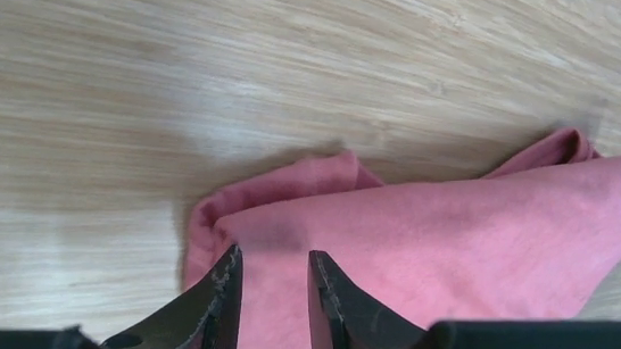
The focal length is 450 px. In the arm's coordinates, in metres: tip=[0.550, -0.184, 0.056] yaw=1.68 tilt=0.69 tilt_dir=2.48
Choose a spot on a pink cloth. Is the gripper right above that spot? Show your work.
Pink cloth: pixel (515, 243)
Spot straight below the gripper: (250, 232)
Gap right in the picture ≈ 0.135 m
Gap up in the picture ≈ -0.030 m
Picture right, in the arm's axes = (cos(yaw), sin(yaw)) = (cos(1.68), sin(1.68)) = (-0.109, 0.994)
Picture up, in the arm's axes = (-sin(yaw), cos(yaw)) = (-0.994, -0.109)
Move = gap right * picture right + gap up * picture up = 0.135 * (-0.109, 0.994) + (-0.030) * (-0.994, -0.109) = (0.015, 0.137) m
Goal = tip + move = (0.550, -0.184) + (0.015, 0.137) = (0.565, -0.047) m
Distance to move = sqrt(0.015^2 + 0.137^2) = 0.138 m
Lined up (within 0.02 m)? 0.138 >= 0.02, so no
